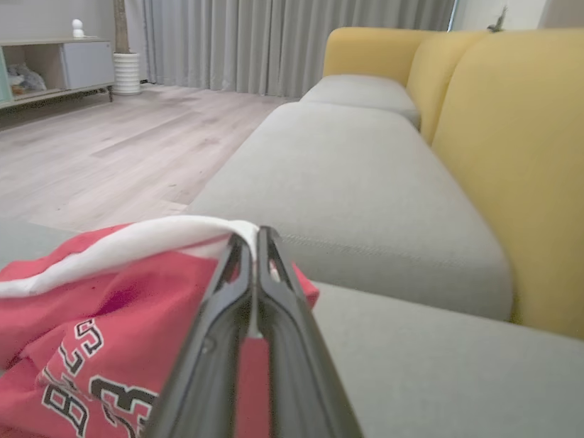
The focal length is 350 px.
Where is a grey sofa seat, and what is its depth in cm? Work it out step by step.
Pixel: (333, 176)
Opposite edges: (222, 168), (486, 225)
Size in the image = √((486 - 222)² + (225 - 168)²) = 270 px
Actual size ≈ 51.5 cm
Distance from the camera = focal length · actual size / size in the image = 350 · 51.5 / 270 = 66.8 cm
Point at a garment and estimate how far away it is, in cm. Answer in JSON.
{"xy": [84, 336], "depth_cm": 13.3}
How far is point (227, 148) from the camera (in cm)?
201.5
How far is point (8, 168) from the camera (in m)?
1.59
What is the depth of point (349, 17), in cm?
315.2
